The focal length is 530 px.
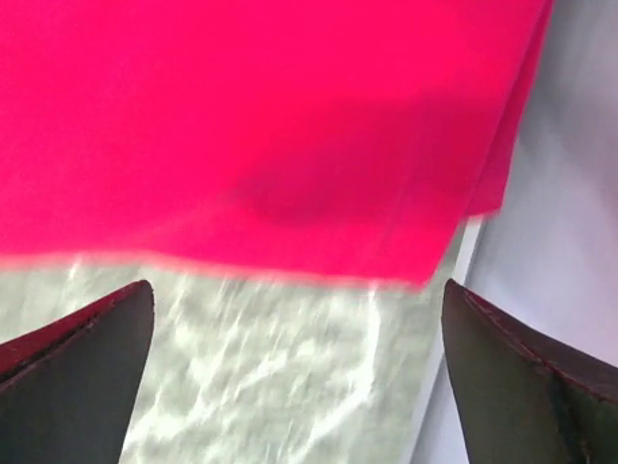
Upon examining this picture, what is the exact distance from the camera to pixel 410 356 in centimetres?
27.2

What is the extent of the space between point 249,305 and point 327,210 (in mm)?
77

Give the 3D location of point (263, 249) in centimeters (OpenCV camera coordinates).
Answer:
(-1.7, 0.7, 20.0)

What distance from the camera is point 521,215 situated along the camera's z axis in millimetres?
232

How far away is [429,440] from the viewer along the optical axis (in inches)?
12.15

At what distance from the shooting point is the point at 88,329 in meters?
0.108

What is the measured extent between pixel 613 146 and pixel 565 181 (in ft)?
0.087

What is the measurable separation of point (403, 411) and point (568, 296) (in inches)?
4.92

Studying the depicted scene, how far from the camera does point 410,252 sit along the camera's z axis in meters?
0.209

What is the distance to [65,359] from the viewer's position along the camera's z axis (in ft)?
0.321

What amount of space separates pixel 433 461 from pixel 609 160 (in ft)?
0.691

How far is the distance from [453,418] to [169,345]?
15.8cm

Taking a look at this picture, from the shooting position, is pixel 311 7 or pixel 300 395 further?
pixel 300 395

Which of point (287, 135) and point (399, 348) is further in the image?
point (399, 348)

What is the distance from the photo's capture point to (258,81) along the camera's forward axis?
0.160m

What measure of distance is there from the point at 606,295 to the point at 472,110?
3.17 inches

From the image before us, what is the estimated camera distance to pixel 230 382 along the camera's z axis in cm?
26.6

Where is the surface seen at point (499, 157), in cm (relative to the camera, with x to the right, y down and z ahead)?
(7.1, -2.8, 19.6)

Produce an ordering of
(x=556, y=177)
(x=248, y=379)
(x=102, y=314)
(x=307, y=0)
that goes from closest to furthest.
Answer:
(x=102, y=314) < (x=307, y=0) < (x=556, y=177) < (x=248, y=379)

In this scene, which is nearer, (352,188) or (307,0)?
(307,0)

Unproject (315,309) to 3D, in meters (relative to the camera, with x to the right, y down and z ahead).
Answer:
(0.003, 0.036, 0.250)

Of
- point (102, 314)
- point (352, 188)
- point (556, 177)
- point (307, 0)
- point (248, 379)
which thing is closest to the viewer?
point (102, 314)

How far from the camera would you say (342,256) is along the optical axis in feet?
0.672
